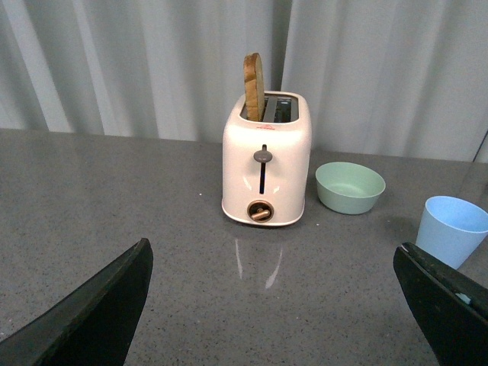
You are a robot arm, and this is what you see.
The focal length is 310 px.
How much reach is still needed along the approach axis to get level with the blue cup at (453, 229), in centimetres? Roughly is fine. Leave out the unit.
22
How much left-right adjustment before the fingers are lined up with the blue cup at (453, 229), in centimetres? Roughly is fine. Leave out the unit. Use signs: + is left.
-25
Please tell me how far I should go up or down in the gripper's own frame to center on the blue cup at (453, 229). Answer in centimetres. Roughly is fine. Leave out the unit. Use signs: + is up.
-16
